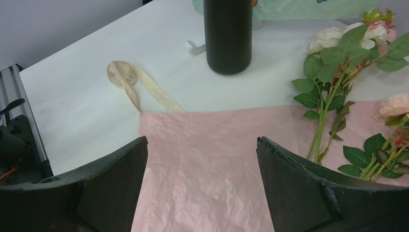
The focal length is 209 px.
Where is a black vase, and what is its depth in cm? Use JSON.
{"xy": [228, 34], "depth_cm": 37.7}
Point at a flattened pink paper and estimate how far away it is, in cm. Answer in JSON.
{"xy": [202, 145], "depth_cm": 37.6}
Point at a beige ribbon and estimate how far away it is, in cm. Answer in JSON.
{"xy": [130, 79], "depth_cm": 47.1}
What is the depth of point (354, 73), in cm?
37.0
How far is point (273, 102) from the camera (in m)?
0.41
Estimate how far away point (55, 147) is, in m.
0.42
